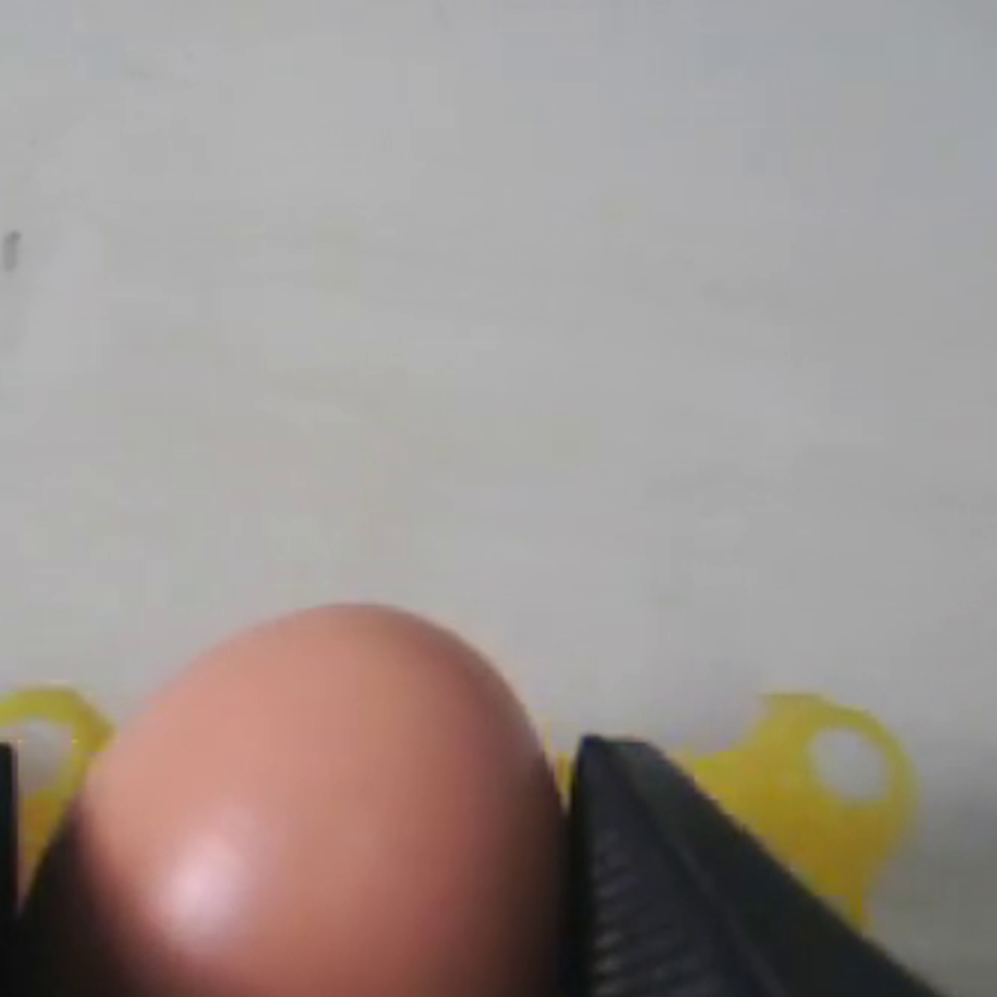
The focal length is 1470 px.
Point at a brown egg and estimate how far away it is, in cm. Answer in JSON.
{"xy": [294, 917], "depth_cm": 10.2}
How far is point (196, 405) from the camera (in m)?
0.235
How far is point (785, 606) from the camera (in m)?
0.226
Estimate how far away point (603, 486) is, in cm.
23.3
